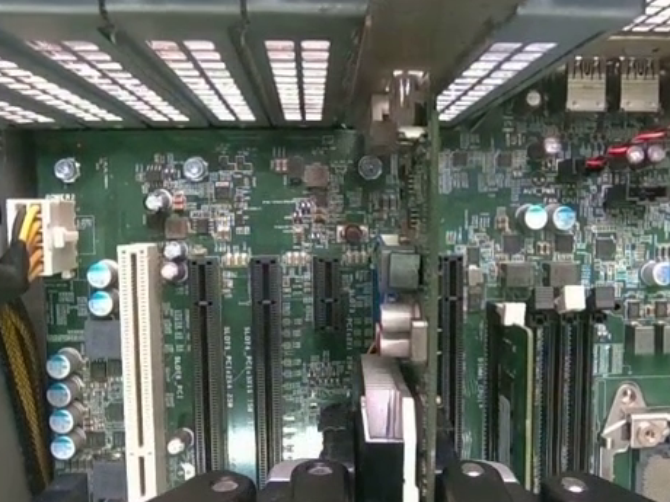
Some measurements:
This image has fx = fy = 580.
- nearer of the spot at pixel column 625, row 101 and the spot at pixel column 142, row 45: spot at pixel column 142, row 45
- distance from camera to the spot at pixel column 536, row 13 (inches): 3.5
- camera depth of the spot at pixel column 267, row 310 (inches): 7.5
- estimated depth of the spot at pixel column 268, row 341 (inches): 7.6
